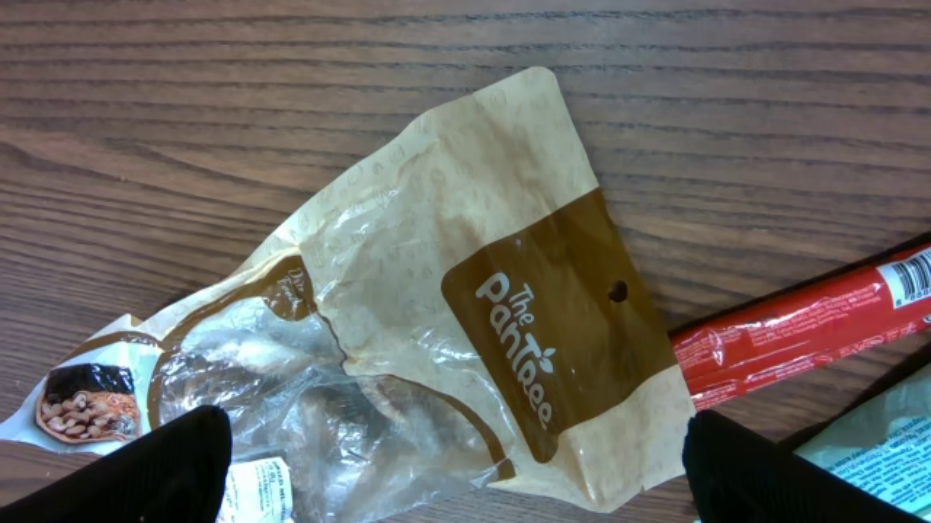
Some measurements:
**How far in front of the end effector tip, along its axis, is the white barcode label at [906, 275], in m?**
0.061

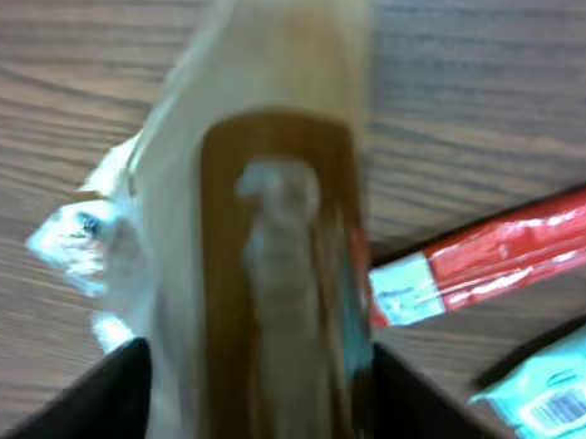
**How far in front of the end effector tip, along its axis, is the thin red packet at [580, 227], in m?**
0.062

